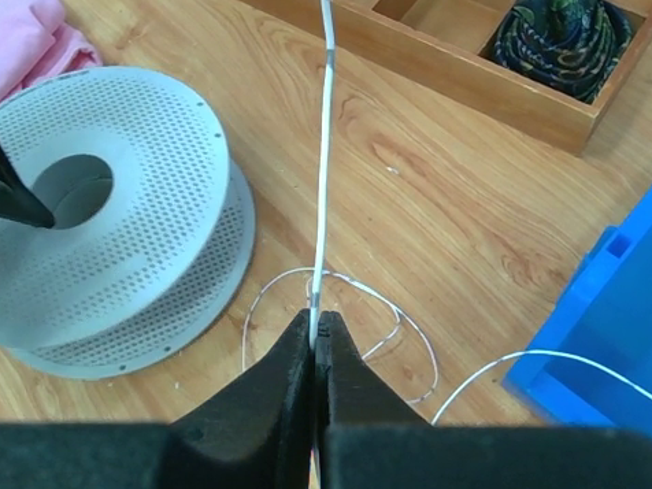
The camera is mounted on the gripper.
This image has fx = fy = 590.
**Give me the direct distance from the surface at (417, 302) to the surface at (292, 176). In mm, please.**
About 131 mm

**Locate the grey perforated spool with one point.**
(125, 211)

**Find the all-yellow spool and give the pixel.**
Not found

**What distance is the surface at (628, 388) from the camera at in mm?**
About 336 mm

